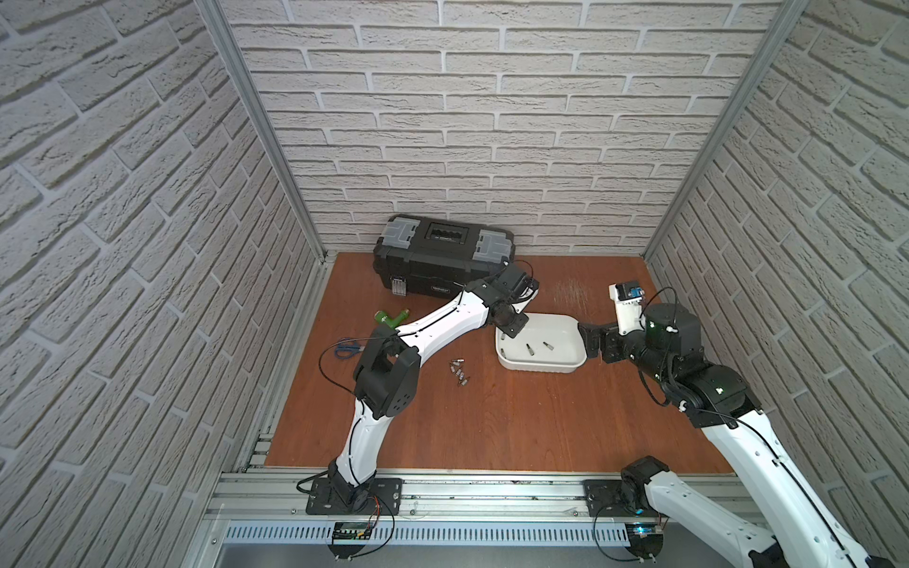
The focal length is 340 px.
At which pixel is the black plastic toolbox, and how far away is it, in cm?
(449, 255), 98.2 cm
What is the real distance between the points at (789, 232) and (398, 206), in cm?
98.9
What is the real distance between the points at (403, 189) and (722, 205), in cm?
89.0
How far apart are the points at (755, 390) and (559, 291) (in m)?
0.543
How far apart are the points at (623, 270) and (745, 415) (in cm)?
81.6
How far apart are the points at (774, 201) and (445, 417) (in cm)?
90.0
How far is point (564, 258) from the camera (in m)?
1.226
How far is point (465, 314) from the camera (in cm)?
61.3
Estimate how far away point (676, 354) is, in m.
0.487
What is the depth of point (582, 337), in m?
0.676
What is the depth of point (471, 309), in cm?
62.2
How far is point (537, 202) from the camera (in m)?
1.098
